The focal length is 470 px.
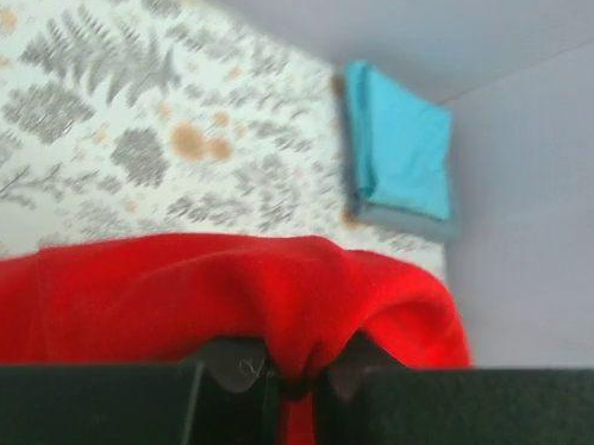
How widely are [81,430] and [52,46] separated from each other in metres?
0.485

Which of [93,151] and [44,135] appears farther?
[93,151]

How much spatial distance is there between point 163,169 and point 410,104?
0.427 metres

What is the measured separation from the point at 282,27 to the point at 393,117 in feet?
0.673

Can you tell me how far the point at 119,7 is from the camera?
484mm

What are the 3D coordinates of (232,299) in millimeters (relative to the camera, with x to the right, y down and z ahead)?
(-15, 18, 111)

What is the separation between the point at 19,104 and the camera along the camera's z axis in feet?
1.320

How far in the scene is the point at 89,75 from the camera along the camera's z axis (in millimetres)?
449

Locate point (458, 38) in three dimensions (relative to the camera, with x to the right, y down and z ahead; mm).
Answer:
(240, -272, 688)

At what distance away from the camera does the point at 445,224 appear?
2.562ft

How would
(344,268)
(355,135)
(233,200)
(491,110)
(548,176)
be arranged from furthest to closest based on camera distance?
(491,110) → (548,176) → (355,135) → (233,200) → (344,268)

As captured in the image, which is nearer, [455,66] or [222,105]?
[222,105]

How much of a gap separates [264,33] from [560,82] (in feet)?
1.567

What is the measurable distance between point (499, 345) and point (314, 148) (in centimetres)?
45.8

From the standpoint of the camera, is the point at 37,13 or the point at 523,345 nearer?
the point at 37,13

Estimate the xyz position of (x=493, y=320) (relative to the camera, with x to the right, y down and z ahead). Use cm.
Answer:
(33.4, 16.7, 78.4)

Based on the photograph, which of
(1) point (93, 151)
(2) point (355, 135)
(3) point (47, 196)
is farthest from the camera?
(2) point (355, 135)

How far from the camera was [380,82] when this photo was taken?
0.691m

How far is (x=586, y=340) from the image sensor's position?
0.681 meters

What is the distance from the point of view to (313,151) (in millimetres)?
644

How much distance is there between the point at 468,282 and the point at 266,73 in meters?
0.504

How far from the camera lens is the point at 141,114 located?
47.8cm

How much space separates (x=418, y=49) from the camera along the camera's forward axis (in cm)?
71.1
